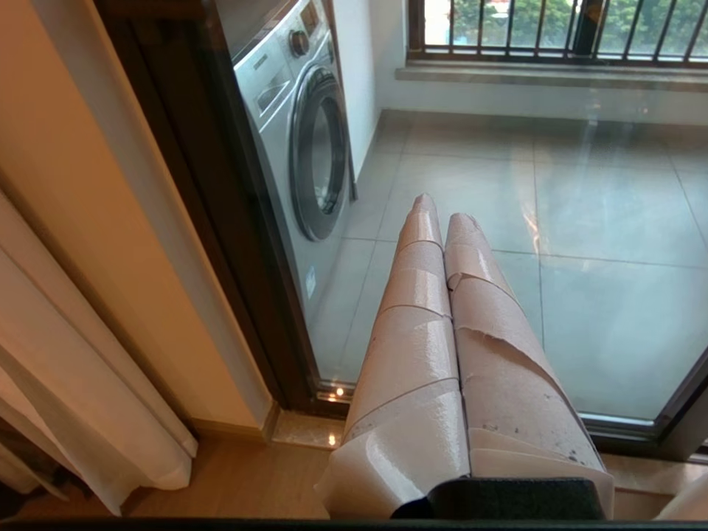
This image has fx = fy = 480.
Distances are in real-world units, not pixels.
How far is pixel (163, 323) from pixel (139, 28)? 0.486 m.
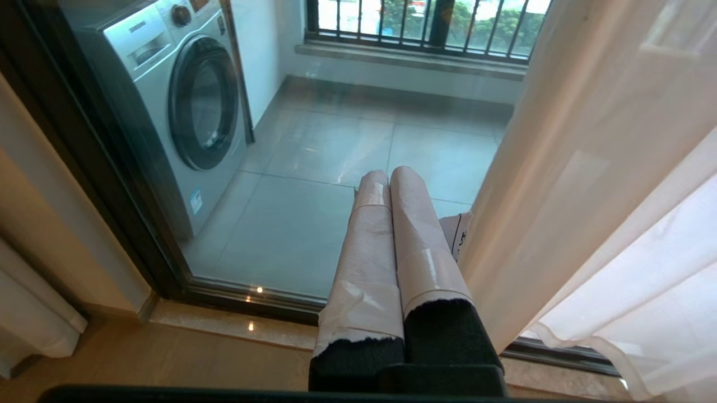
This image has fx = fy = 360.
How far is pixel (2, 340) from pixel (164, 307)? 0.413 m.
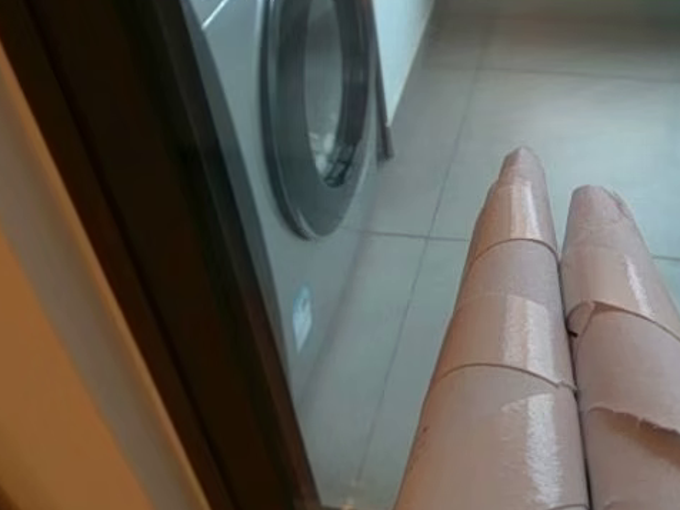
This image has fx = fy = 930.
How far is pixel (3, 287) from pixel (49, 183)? 0.085 m.
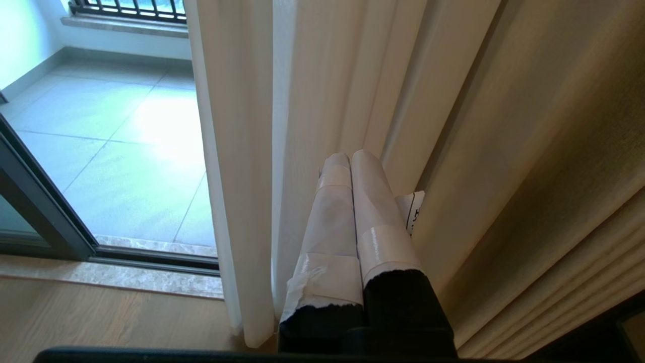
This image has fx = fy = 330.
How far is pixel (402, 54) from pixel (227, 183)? 0.364 m.
